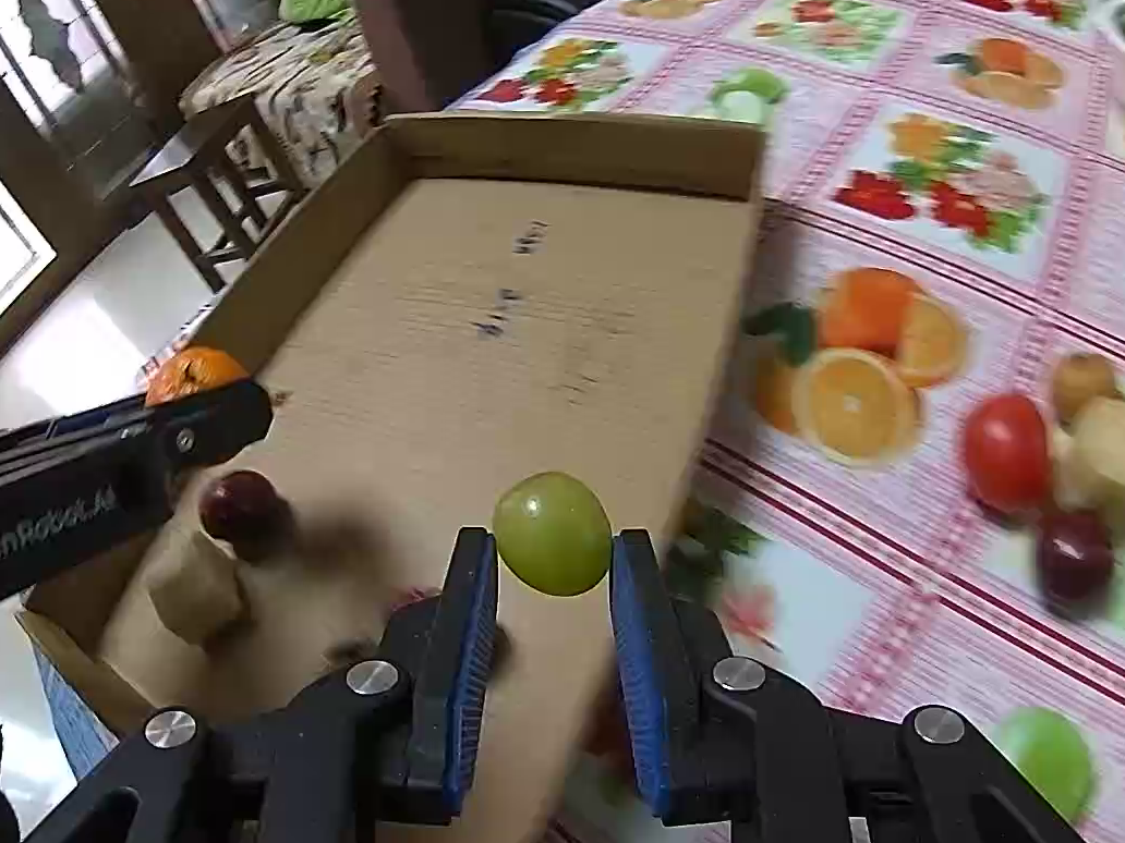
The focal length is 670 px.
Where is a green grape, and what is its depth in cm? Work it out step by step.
Location: (551, 523)
Edge pixels: (518, 482), (589, 588)
Apparent size = √((589 - 518)² + (588 - 482)²) = 128 px
Real size ≈ 2.4 cm
Depth = focal length × real size / apparent size = 670 × 2.4 / 128 = 12.6 cm
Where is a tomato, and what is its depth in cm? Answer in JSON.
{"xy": [1005, 444], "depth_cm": 16.0}
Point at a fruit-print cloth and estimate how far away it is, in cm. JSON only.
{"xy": [920, 65], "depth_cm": 32.1}
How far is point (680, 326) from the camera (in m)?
0.246
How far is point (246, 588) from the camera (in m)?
0.216
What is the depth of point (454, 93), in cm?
140.4
